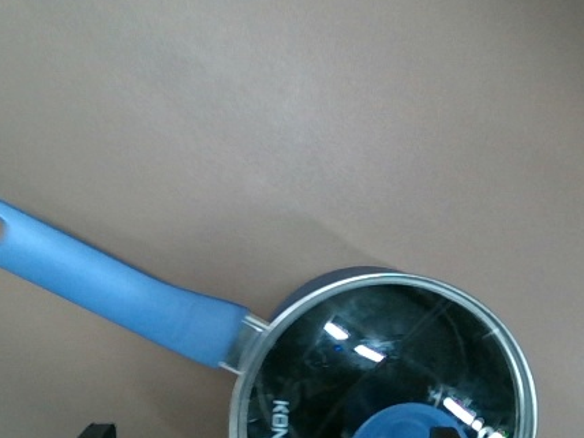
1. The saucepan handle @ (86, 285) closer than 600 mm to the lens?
yes
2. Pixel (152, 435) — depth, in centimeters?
36.6 cm
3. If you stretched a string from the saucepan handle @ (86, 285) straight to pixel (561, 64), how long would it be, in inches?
13.4 in
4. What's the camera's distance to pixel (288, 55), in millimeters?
361 mm
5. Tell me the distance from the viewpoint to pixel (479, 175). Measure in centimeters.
36.8 cm
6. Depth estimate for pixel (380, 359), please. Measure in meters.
0.302 m
